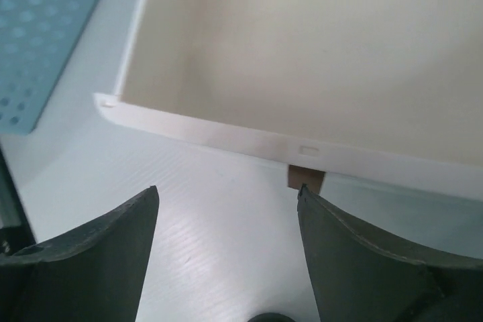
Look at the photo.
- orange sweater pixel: Not in the image.
